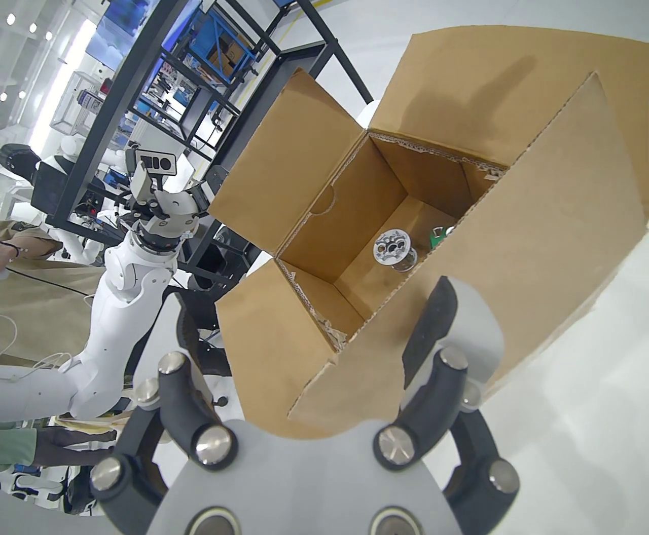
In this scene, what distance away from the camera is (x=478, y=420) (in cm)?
7.0

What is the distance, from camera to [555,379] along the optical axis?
0.820 ft

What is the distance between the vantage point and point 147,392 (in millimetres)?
68

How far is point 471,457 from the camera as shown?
62 mm

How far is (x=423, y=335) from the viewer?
0.09 meters

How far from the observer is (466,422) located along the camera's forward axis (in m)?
0.07

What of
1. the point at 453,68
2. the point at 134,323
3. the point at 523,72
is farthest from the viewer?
the point at 134,323

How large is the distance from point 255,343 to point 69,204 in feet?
1.89

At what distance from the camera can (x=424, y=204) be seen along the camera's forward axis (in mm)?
423

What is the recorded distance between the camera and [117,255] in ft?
1.28

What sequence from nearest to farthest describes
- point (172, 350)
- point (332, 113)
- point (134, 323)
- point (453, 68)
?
point (172, 350)
point (453, 68)
point (332, 113)
point (134, 323)

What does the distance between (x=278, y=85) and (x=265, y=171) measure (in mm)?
570

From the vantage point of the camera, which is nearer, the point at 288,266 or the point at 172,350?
the point at 172,350

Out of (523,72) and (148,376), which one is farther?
(523,72)

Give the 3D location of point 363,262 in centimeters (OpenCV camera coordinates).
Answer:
(8.7, 0.5, 46.9)

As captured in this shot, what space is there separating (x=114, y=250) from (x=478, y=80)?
21.60 inches

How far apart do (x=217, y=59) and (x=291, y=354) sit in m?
2.89

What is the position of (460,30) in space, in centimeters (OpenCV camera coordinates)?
(15.9, -25.2, 24.7)

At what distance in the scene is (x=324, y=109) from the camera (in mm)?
329

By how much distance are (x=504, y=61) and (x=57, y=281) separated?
3.448ft

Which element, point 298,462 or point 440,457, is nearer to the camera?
point 298,462

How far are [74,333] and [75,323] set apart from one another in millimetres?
25

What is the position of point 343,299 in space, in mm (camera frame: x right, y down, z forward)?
(47, 73, 452)
